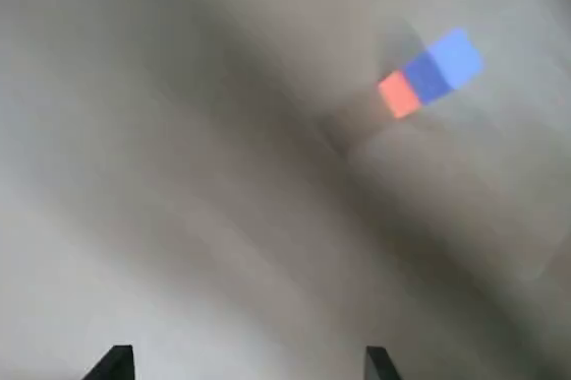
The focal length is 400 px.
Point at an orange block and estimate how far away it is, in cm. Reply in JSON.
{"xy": [397, 92], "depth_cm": 56.3}
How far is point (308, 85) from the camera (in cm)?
56.3
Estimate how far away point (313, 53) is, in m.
0.57
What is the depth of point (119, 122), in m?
0.49
